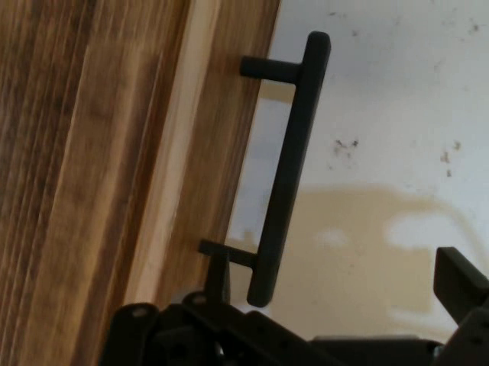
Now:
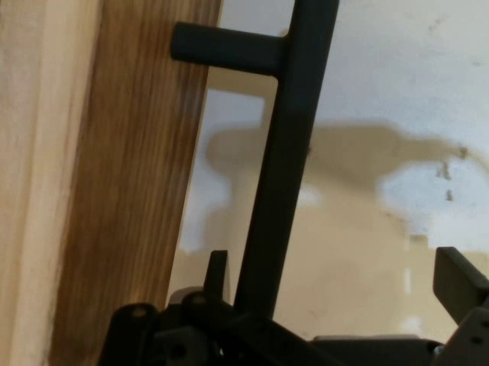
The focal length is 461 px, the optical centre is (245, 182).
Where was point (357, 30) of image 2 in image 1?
[390, 68]
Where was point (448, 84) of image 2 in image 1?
[448, 102]
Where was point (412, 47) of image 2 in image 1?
[425, 79]
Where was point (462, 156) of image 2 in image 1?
[457, 148]
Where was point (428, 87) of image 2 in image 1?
[435, 104]
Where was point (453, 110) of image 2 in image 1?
[451, 118]
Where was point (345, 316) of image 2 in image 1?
[377, 252]
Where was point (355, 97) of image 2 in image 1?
[387, 110]
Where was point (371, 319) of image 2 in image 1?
[395, 254]
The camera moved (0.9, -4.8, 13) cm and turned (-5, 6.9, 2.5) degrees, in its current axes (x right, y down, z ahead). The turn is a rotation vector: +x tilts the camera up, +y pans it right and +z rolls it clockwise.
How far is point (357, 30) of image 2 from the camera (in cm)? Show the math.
In image 1: (390, 68)
Lens distortion: small
With the camera's turn undone = (390, 68) rotated by (5, -6.9, -2.5) degrees = (328, 23)
Shift in x = 328 - 357 = -29 px
Pixels from centre = 328 - 245 = 83 px
Depth = (focal length * move right - pixels from centre * move ahead) / shift = (461 * 0.9 - 83 * 13) / (-29) = (414.9 - 1079) / (-29) = -664.1 / (-29) = 22.9 cm
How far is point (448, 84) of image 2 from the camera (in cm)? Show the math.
In image 1: (448, 102)
Lens distortion: small
With the camera's turn undone = (448, 102) rotated by (5, -6.9, -2.5) degrees = (384, 57)
Shift in x = 384 - 448 = -64 px
Pixels from centre = 384 - 245 = 139 px
Depth = (focal length * move right - pixels from centre * move ahead) / shift = (461 * 0.9 - 139 * 13) / (-64) = (414.9 - 1807) / (-64) = -1392.1 / (-64) = 21.8 cm
